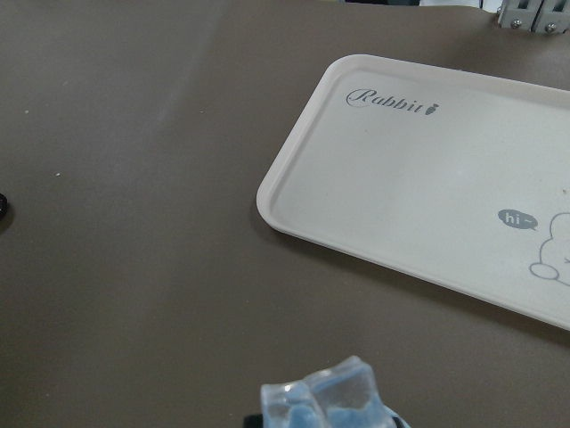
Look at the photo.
In this image, the depth of the surface at [85, 309] is roughly 0.32 m.
The depth at the surface at [5, 251] is 0.36 m.
The surface at [81, 296] is at a depth of 0.33 m.
